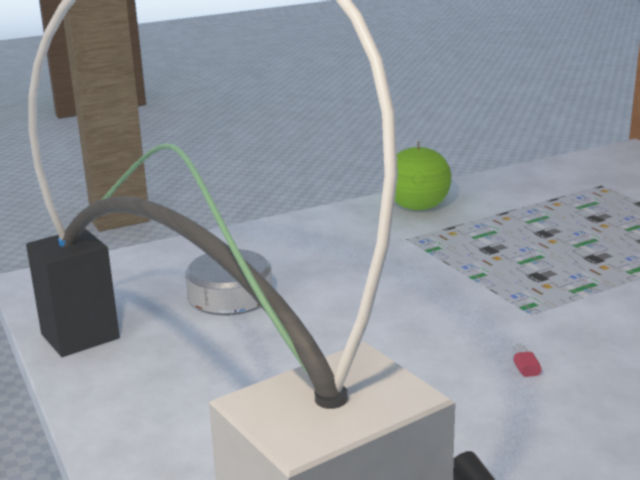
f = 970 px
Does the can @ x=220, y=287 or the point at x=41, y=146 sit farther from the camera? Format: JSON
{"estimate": "point at x=41, y=146"}
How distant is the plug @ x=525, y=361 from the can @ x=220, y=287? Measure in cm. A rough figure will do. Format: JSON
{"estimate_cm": 29}
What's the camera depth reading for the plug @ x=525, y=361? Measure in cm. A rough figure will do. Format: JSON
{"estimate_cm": 82}
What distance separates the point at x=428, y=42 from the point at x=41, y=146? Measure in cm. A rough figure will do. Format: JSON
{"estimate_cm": 207}
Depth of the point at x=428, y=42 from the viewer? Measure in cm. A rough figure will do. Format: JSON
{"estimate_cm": 467}
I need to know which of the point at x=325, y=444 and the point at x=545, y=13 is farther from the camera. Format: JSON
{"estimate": "point at x=545, y=13"}
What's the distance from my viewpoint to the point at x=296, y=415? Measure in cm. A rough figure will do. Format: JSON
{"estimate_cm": 51}
